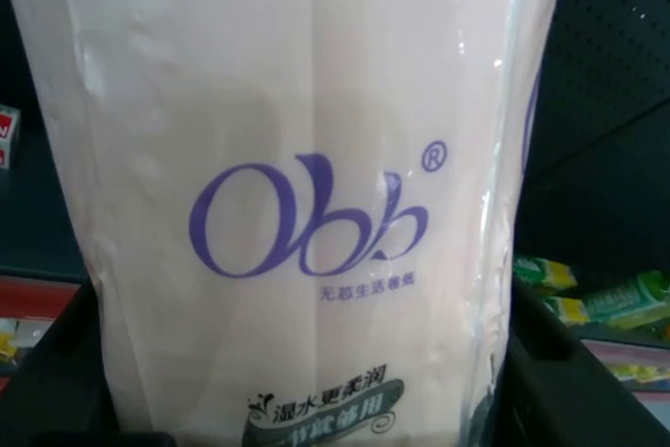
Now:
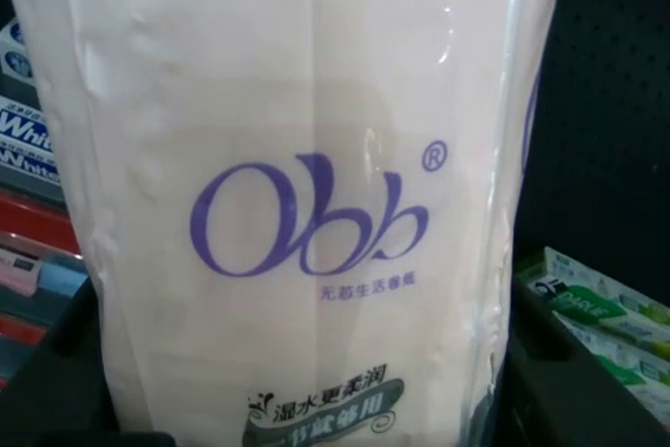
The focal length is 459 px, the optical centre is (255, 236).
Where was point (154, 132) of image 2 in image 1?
moved
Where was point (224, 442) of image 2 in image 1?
moved
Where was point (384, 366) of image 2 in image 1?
moved
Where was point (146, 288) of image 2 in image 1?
moved
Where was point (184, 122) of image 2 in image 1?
moved
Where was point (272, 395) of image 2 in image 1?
moved
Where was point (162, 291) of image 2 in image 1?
moved
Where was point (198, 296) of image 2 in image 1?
moved
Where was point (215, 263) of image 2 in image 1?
moved
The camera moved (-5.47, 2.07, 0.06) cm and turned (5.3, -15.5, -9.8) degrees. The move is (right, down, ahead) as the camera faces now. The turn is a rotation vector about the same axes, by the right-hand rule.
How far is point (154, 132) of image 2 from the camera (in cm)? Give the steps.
In image 1: it moved, so can't triangulate
Depth ≈ 6.1 cm
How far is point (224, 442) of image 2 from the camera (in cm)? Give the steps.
In image 1: it moved, so can't triangulate
Depth ≈ 7.5 cm
